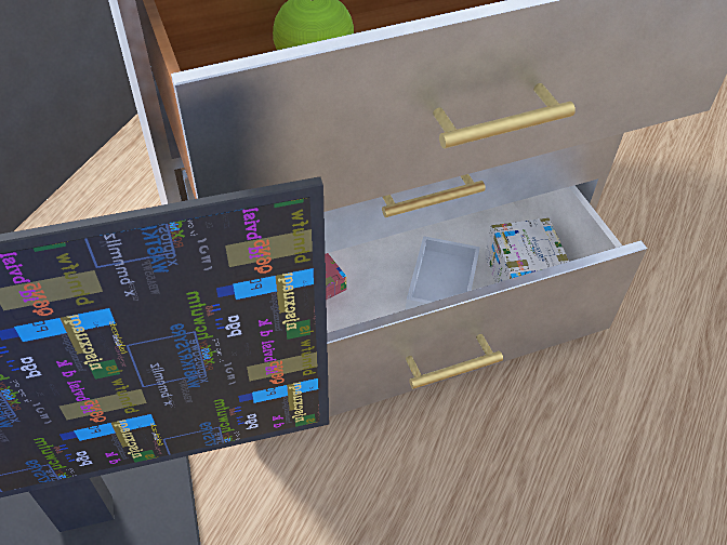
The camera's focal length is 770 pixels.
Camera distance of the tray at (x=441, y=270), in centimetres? 98.5
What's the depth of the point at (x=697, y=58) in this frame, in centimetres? 63.0
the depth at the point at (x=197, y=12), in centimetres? 70.7
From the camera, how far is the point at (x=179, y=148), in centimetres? 63.8
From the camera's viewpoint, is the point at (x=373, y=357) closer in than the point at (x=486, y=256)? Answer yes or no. Yes.
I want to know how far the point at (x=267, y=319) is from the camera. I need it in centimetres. 56.8
